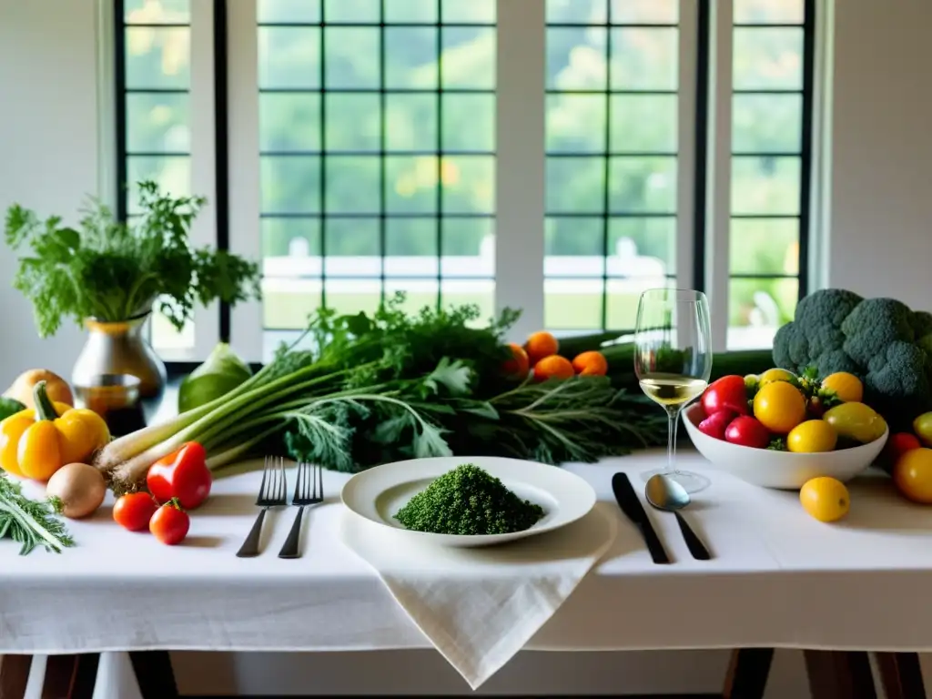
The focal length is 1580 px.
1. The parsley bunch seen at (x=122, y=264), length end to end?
0.32m
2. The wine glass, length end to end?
0.22m
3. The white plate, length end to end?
0.28m
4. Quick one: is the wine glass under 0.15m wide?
yes
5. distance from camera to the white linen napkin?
1.55m
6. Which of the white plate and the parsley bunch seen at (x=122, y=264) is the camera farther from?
the parsley bunch
